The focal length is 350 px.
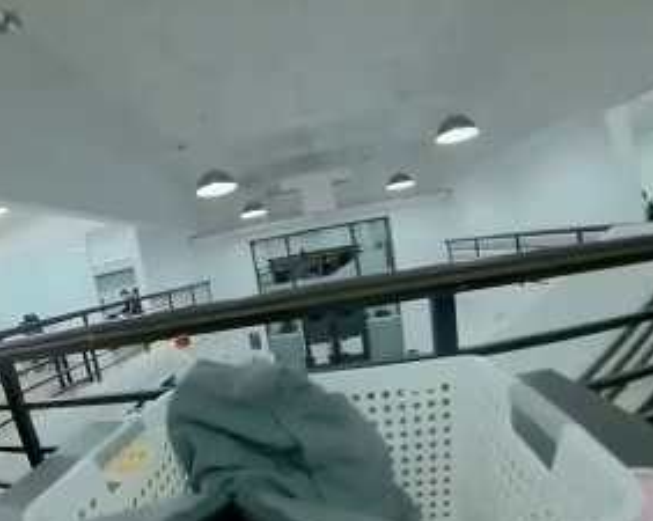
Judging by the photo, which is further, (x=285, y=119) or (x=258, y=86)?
(x=285, y=119)

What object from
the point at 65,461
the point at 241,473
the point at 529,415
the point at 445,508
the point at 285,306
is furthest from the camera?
the point at 285,306

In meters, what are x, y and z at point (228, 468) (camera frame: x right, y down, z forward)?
(-0.090, 0.205, 0.296)

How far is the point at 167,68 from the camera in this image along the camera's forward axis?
3.304 metres

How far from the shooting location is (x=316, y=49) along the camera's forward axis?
12.572ft

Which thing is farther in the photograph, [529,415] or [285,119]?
[285,119]

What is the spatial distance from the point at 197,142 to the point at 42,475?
5.023 m

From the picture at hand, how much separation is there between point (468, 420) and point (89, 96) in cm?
429.6

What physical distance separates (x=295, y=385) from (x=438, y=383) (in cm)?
15.3

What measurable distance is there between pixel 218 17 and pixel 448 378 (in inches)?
147.62

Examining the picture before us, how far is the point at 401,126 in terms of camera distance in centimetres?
544.6

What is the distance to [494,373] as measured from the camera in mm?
317

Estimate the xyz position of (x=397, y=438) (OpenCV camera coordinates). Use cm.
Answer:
(8.4, 19.0, 35.8)

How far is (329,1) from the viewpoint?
3.219 m

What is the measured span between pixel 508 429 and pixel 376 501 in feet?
0.479

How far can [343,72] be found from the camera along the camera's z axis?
168.04 inches

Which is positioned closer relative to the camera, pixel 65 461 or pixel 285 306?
pixel 65 461

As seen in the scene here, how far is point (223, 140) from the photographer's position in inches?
196.76

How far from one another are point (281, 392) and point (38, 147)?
3.608 m

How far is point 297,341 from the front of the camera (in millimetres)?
7613

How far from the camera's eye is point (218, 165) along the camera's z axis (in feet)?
18.391

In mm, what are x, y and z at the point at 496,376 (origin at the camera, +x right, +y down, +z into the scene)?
(161, 101, 312)

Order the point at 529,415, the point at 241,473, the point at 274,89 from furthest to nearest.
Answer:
the point at 274,89 > the point at 241,473 > the point at 529,415
